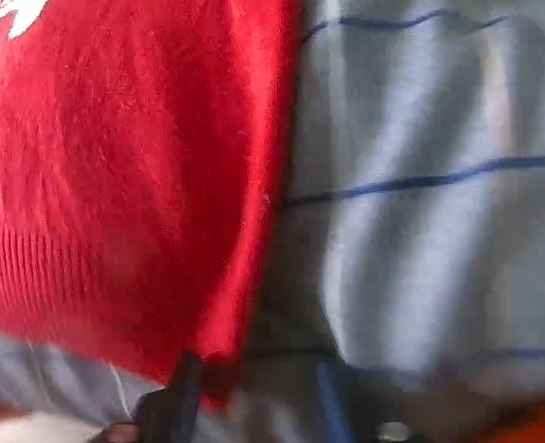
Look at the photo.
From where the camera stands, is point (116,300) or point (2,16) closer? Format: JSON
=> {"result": "point (116,300)"}
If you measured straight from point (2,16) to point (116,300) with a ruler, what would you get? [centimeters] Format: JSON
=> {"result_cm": 16.4}
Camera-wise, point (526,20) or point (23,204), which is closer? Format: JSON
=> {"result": "point (526,20)"}
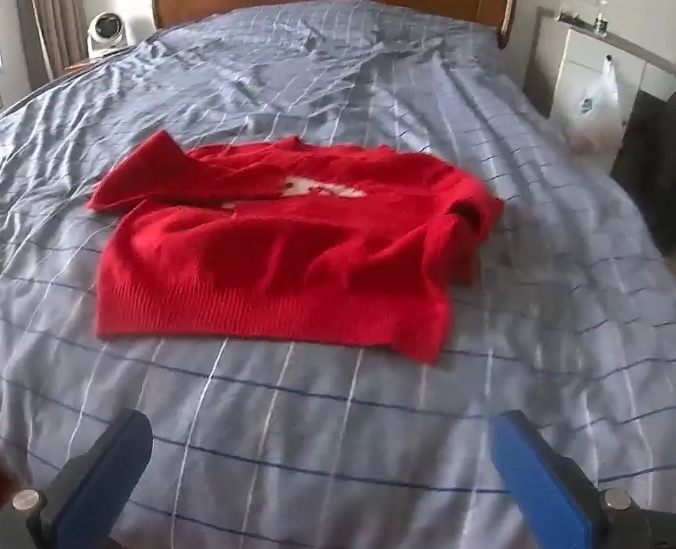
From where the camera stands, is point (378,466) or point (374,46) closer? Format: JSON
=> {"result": "point (378,466)"}
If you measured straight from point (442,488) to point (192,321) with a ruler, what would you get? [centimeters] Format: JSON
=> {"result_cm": 20.8}
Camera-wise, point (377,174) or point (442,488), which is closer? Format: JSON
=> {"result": "point (442,488)"}
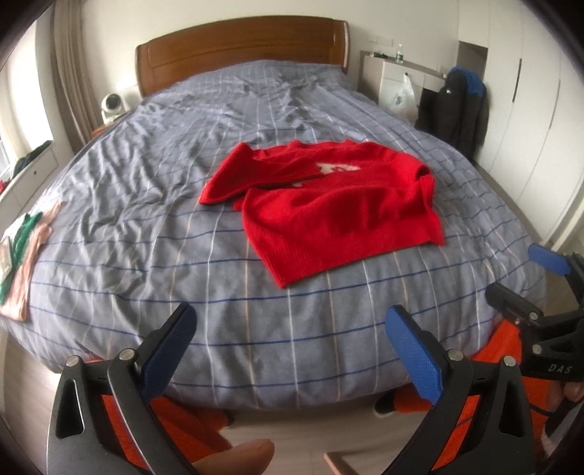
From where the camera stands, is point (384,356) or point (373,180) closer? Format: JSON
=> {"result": "point (384,356)"}
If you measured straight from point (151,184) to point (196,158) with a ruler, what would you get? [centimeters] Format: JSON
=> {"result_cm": 11.6}
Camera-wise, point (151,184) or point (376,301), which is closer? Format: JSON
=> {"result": "point (376,301)"}
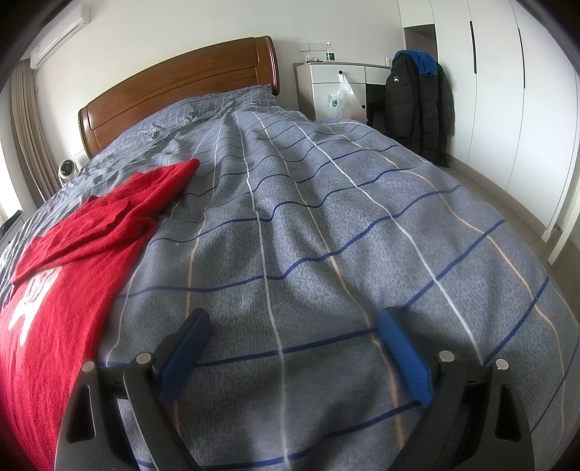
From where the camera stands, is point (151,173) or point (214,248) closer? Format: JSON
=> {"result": "point (214,248)"}
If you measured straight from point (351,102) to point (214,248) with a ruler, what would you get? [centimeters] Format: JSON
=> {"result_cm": 148.6}
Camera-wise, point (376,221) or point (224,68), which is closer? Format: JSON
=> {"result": "point (376,221)"}
